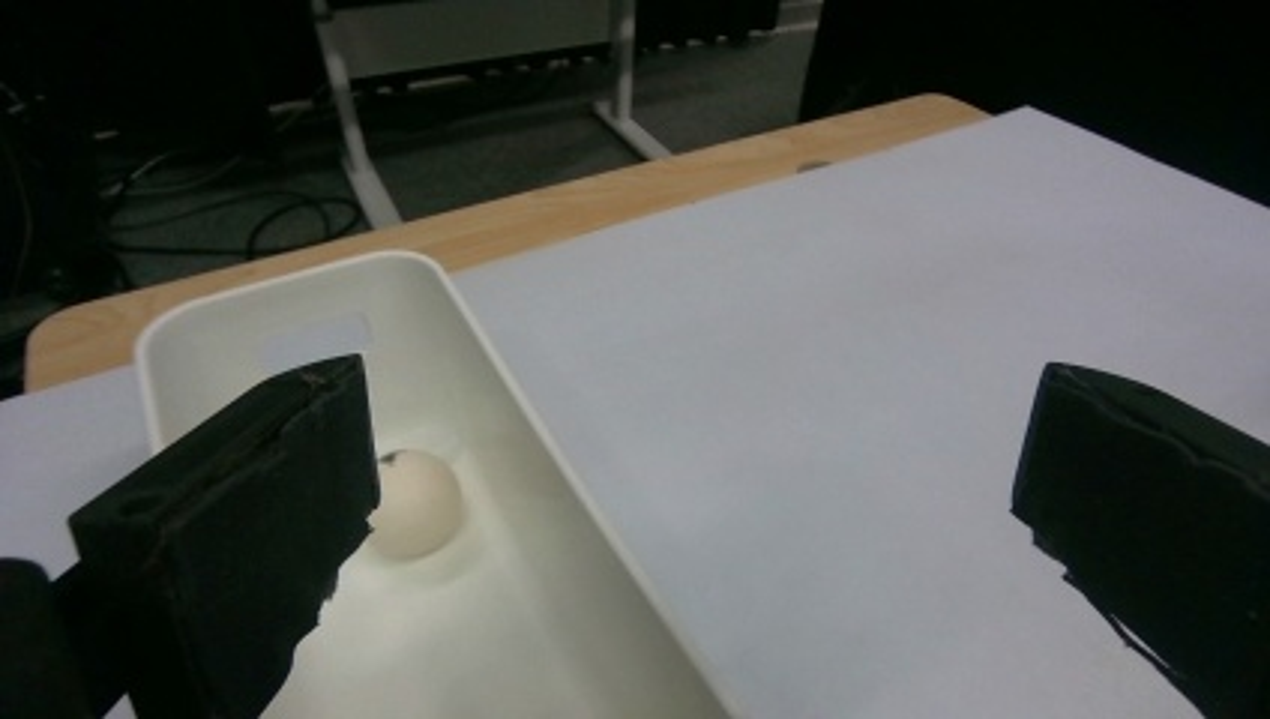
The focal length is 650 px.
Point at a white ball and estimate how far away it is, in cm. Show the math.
Position in the image: (417, 519)
Edge pixels: (409, 554), (426, 453)
Span in pixels = sqrt((426 - 409)^2 + (554 - 453)^2) = 102 px
Real span: about 3.9 cm
Depth = focal length * real span / span in pixels = 650 * 3.9 / 102 = 24.9 cm
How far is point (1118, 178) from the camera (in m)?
0.528
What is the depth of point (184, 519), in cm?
5.5
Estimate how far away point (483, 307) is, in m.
0.368
